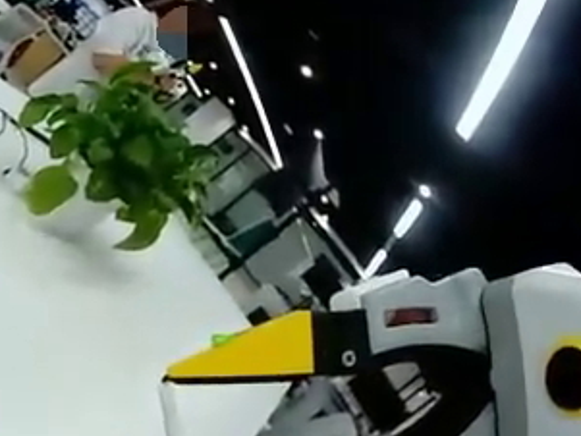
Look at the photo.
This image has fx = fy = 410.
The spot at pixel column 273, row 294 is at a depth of 224.2 in.
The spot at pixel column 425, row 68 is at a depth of 127.6 in.
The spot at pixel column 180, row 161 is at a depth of 24.5 in.
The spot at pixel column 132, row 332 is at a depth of 24.3 in.
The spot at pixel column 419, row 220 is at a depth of 194.4 in.
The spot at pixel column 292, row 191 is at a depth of 85.9 in.
